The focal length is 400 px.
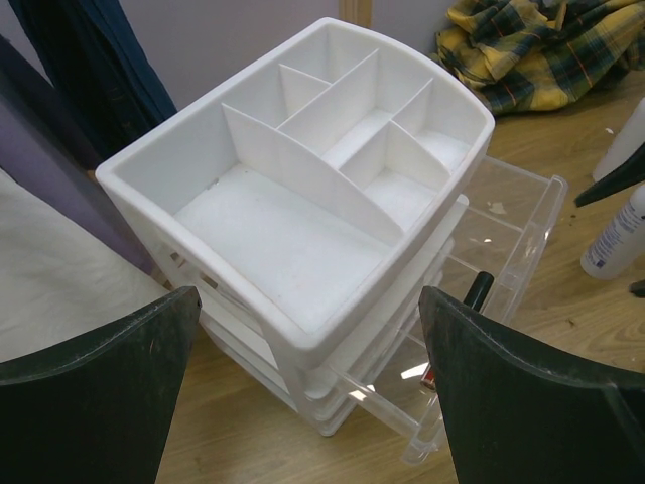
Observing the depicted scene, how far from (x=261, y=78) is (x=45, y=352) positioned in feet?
0.855

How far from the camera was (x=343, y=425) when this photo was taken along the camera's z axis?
39.2 centimetres

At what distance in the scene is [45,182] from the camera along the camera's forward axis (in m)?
0.275

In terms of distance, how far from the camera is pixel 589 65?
60.9 centimetres

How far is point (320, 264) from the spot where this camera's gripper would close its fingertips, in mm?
112

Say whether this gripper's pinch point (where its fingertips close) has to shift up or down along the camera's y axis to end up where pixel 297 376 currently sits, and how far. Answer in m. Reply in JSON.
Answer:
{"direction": "down", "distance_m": 0.064}

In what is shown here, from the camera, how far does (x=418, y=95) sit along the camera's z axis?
0.292 meters

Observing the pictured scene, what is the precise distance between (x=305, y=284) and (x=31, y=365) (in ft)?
0.598

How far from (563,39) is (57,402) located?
0.795 meters

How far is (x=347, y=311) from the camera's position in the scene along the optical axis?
21.5 centimetres

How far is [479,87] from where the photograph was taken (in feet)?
2.022

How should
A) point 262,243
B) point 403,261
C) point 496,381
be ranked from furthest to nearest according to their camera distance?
1. point 262,243
2. point 403,261
3. point 496,381

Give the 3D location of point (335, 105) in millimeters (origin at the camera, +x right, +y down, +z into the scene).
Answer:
(8, -108, 300)

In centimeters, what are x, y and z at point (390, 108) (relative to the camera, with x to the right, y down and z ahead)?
(5.7, -12.1, 34.3)

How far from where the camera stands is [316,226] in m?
0.279

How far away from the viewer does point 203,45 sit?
23.40 inches

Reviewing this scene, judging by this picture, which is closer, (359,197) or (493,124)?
(359,197)

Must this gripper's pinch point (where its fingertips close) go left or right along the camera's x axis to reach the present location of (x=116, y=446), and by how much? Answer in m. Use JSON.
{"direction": "left", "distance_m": 0.043}

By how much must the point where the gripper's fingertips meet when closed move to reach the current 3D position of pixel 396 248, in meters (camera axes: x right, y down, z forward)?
(0.049, -0.018, 0.089)

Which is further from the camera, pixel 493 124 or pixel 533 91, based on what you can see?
pixel 533 91

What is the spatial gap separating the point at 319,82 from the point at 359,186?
0.084 metres

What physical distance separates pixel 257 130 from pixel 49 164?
0.497 feet

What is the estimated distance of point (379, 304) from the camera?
0.308 metres

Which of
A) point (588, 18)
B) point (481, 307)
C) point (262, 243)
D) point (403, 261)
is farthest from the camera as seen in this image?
point (588, 18)

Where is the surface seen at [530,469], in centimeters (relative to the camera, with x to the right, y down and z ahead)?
(3.9, 4.2, 7.3)

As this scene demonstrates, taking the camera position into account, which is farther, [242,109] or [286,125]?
[242,109]

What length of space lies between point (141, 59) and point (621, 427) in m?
0.343
